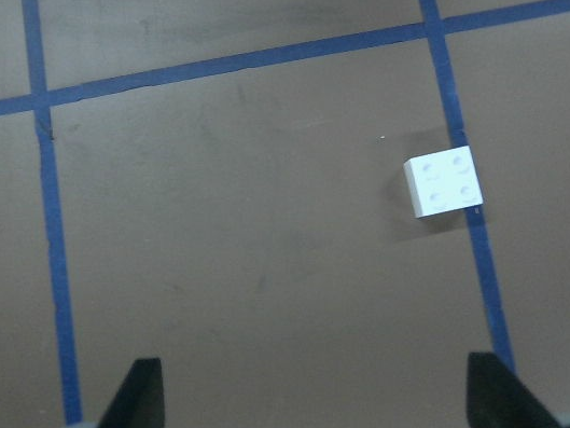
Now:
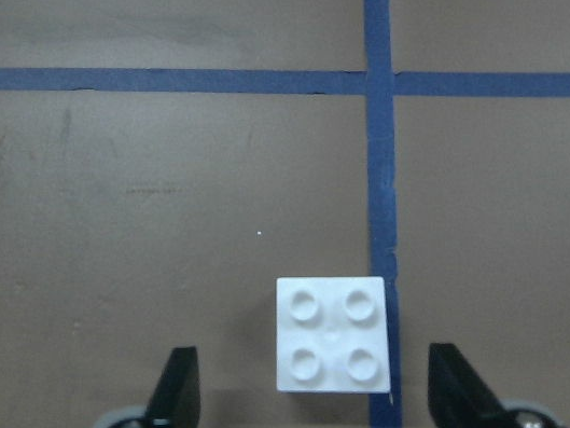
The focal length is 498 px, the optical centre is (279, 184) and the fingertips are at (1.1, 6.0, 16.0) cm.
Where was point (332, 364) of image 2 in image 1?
[451, 196]
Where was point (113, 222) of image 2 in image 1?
[291, 149]
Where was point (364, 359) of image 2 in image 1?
[467, 190]
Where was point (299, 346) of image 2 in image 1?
[431, 191]
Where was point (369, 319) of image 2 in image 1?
[466, 169]
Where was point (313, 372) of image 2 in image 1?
[443, 201]
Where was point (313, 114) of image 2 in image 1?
[396, 57]
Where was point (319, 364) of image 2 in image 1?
[445, 198]
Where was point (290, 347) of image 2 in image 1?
[427, 193]
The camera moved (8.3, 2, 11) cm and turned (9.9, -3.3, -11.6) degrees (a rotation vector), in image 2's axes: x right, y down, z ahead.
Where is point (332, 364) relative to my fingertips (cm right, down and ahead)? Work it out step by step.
Same point in image 1: (451, 196)
Lens distortion: small
Corrected for the turn = (451, 196) rotated by (-9.9, 3.3, 11.6) degrees = (473, 323)
Parallax in x = 473 - 332 = 141 px
Pixels from centre = 473 - 279 = 194 px
Depth = (focal length * move right - pixels from centre * move ahead) / parallax = (498 * 8.3 - 194 * 11) / 141 = (4133.4 - 2134) / 141 = 1999.4 / 141 = 14.2 cm
Right of the camera = (x - centre x) * depth / focal length = (332 - 279) * 14.2 / 498 = 1.5 cm
Down from the camera = (y - centre y) * depth / focal length = (364 - 184) * 14.2 / 498 = 5.1 cm
Offset = (right, down, depth) - fingertips = (1.5, 5.1, 14.2) - (1.1, 6.0, 16.0) = (0.4, -0.9, -1.8) cm
Between the fingers? yes
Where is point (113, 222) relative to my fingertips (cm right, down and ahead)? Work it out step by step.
Same point in image 1: (291, 149)
Lens distortion: small
Corrected for the turn = (291, 149) rotated by (-9.9, 3.3, 11.6) degrees = (318, 241)
Parallax in x = 318 - 113 = 205 px
Pixels from centre = 318 - 279 = 39 px
Depth = (focal length * move right - pixels from centre * move ahead) / parallax = (498 * 8.3 - 39 * 11) / 205 = (4133.4 - 429) / 205 = 3704.4 / 205 = 18.1 cm
Right of the camera = (x - centre x) * depth / focal length = (113 - 279) * 18.1 / 498 = -6.0 cm
Down from the camera = (y - centre y) * depth / focal length = (222 - 184) * 18.1 / 498 = 1.4 cm
Offset = (right, down, depth) - fingertips = (-6.0, 1.4, 18.1) - (1.1, 6.0, 16.0) = (-7.1, -4.6, 2.1) cm
Between the fingers? no
